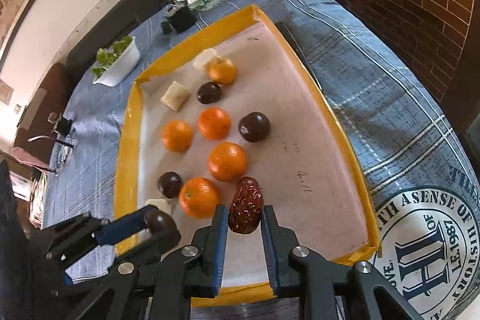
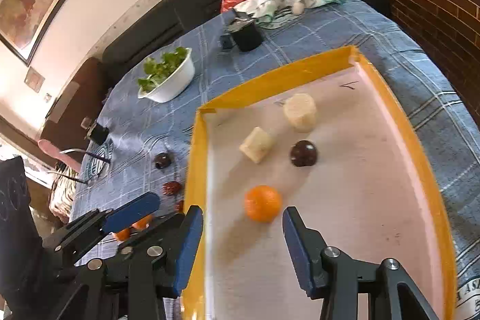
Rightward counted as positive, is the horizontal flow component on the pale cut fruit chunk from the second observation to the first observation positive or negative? Negative
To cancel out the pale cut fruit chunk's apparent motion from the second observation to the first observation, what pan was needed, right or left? Left
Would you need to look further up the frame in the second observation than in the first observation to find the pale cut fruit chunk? No
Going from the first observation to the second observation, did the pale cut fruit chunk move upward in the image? No
